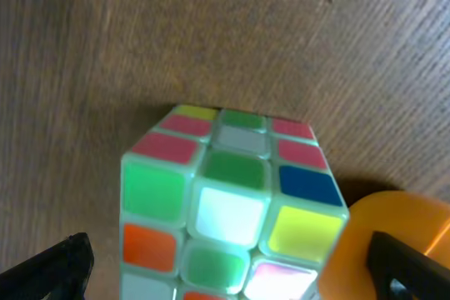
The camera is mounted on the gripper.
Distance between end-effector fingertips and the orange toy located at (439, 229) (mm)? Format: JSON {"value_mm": 72}
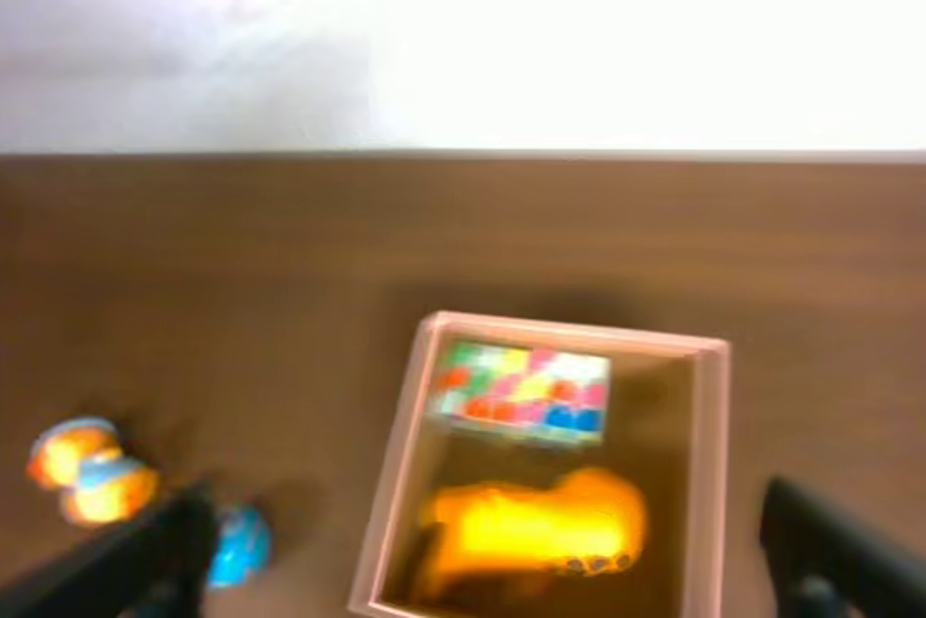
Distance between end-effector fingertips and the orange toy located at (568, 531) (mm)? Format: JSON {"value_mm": 276}
